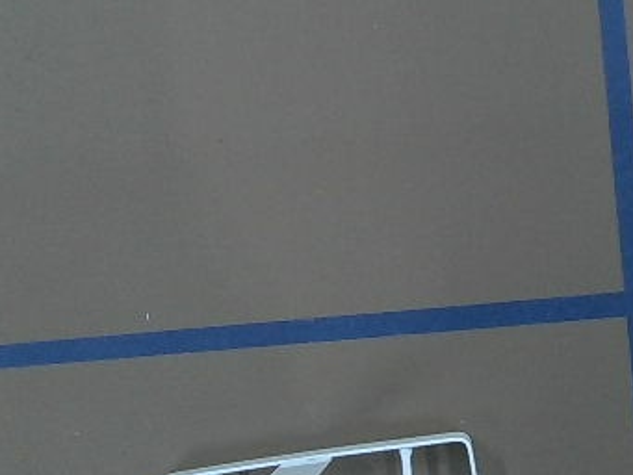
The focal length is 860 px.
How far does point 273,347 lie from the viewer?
1.173 ft

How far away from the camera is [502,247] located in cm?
34.3

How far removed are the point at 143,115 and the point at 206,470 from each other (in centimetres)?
15.0

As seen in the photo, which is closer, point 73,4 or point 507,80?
point 507,80

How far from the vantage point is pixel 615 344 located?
333 mm

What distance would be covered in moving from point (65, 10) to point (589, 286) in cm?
24.8

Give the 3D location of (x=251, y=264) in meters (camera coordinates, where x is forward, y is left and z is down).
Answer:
(0.361, 0.027, 0.011)

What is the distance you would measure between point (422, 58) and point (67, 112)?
0.151 meters

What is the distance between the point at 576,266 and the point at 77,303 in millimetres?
208

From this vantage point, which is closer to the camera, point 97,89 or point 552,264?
point 552,264

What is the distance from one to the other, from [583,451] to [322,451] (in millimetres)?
105

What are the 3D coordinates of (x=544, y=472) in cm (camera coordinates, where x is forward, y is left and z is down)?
(33.4, -9.1, 9.4)

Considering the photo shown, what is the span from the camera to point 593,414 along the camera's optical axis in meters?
0.333

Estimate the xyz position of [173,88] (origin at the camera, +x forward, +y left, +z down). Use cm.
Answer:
(37.3, 5.9, -6.2)

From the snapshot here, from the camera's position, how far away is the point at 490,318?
1.124ft

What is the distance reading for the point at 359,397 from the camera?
0.349 meters

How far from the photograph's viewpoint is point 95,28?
0.380 metres

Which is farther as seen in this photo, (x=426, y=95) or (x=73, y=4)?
(x=73, y=4)

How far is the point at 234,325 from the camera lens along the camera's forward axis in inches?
14.22

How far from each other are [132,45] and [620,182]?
0.690ft

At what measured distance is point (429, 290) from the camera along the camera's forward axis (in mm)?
347
